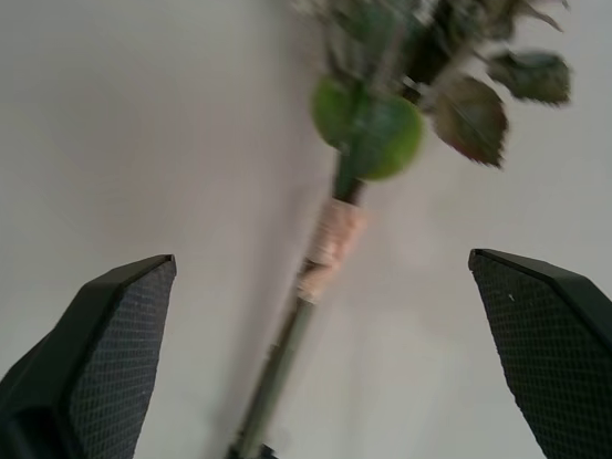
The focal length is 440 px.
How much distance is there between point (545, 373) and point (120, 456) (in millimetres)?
73

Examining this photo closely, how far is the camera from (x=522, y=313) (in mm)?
83

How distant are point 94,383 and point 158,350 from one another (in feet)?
0.097

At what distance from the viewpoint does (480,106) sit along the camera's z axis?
0.144 metres

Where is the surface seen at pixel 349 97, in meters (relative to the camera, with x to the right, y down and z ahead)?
(0.013, -0.040, 0.133)

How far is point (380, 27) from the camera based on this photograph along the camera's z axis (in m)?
0.126

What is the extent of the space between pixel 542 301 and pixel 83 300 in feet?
0.258

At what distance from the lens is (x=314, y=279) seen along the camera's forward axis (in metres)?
0.151

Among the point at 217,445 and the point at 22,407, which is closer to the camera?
the point at 22,407

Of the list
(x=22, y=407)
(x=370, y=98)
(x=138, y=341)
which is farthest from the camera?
(x=370, y=98)

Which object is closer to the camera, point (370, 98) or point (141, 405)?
point (141, 405)

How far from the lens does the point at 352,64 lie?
0.133m

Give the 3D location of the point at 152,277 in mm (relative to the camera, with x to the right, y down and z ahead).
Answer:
(-31, 10, 87)

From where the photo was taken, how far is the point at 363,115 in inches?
5.18

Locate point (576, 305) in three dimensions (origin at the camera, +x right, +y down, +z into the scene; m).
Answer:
(0.043, 0.012, 0.070)

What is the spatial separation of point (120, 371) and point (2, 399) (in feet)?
0.056

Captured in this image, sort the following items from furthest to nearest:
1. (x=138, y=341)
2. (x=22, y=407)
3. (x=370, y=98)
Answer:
1. (x=370, y=98)
2. (x=138, y=341)
3. (x=22, y=407)

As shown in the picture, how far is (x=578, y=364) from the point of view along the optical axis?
0.069 meters

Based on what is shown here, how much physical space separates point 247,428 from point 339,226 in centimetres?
8.7

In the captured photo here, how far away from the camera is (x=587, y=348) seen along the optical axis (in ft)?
0.219

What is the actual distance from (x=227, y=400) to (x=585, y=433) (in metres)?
0.133

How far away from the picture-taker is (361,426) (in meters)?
0.177

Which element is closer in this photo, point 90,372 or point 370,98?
point 90,372
